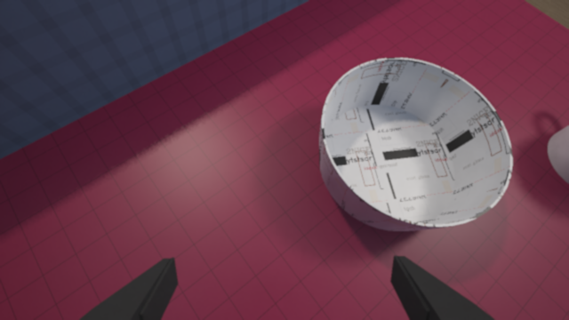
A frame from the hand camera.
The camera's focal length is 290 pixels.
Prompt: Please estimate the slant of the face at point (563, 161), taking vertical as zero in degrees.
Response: 4 deg.

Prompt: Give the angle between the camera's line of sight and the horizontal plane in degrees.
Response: 66 deg.

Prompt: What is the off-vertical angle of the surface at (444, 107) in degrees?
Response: 8 deg.

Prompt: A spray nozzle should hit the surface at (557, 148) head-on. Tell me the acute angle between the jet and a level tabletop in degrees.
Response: 4 deg.

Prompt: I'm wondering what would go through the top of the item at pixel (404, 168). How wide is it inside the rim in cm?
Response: 17.6 cm.

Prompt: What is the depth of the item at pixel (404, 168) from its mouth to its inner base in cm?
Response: 7.1 cm.

